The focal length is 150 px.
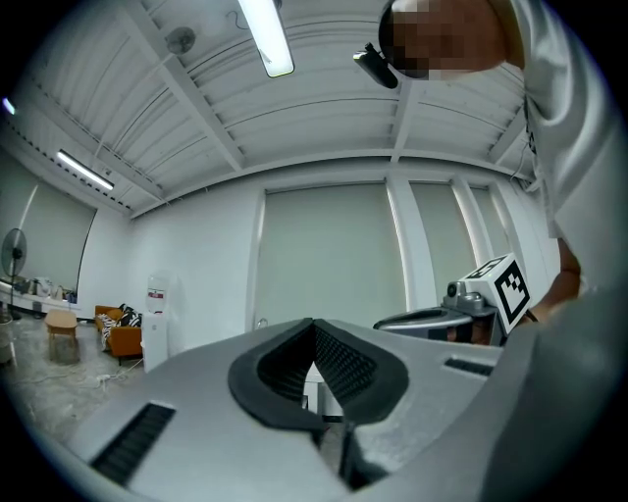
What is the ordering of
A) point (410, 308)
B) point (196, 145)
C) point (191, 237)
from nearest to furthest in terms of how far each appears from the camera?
point (410, 308) → point (196, 145) → point (191, 237)

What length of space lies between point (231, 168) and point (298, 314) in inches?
84.65

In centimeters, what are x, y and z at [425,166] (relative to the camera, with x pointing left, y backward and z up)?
(-153.8, -155.2, 113.8)

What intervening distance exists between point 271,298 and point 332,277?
703 mm

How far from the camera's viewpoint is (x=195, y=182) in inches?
75.57

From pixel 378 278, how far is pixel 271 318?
1.215 metres

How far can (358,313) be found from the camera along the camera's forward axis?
137.5 centimetres

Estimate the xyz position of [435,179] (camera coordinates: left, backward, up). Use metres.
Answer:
(-1.760, -1.630, 1.001)

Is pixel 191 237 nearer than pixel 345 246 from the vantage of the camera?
No

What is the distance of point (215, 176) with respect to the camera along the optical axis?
6.004 feet

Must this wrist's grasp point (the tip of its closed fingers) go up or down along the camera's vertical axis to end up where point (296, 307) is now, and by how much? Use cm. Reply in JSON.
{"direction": "down", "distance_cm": 55.5}

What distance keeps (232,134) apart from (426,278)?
269.4cm

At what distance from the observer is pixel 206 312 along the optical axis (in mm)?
1423

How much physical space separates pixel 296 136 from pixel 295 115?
281 millimetres

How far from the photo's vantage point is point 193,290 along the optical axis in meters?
1.539

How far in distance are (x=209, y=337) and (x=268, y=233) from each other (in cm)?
143.4

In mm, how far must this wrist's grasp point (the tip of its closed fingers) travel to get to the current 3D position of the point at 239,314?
1579

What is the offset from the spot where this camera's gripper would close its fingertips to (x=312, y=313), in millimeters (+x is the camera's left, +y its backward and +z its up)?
(5, -1329, -602)

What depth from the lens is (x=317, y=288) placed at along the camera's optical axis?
1512 mm

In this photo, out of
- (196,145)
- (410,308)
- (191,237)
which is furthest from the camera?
(191,237)

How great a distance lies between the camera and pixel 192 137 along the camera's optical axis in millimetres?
1289

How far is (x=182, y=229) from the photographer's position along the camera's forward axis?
1.930 metres

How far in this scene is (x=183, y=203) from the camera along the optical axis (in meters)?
2.149

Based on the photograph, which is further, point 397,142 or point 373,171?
point 373,171

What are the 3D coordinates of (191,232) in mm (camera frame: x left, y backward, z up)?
(1816, -1855, 253)

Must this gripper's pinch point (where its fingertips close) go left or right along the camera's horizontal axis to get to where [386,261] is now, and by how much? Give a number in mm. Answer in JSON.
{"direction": "right", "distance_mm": 792}
